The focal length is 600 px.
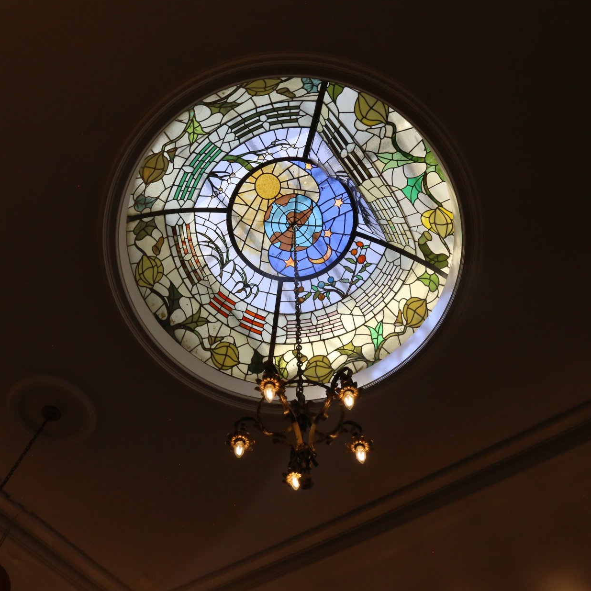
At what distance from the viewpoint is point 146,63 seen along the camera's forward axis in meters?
4.39

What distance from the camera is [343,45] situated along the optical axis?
4.39 metres

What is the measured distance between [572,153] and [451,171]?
894 millimetres

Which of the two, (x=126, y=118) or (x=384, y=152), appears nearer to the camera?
(x=126, y=118)

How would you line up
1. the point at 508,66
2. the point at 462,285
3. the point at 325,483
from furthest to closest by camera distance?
the point at 325,483
the point at 462,285
the point at 508,66

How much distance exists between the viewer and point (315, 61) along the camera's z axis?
4.49m

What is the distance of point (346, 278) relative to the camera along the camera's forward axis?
6.07m

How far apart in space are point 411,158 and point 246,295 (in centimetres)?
212

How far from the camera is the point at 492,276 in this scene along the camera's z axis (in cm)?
505

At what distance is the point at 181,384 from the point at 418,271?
8.15 ft

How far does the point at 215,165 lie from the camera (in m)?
5.68

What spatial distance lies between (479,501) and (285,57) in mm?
4375

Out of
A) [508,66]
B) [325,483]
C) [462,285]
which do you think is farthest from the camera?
[325,483]

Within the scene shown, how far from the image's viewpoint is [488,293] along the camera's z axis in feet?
16.7

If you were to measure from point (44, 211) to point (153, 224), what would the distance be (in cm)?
107

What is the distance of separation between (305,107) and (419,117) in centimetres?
126

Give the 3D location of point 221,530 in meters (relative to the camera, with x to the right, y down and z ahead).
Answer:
(-0.79, 2.50, 6.35)

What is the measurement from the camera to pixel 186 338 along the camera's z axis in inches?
231

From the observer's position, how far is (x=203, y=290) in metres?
6.00

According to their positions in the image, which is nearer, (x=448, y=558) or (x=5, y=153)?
(x=5, y=153)

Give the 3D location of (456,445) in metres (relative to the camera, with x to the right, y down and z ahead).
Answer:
(1.56, 1.45, 5.80)

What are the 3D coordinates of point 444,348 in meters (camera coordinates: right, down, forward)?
(1.32, 0.47, 5.33)
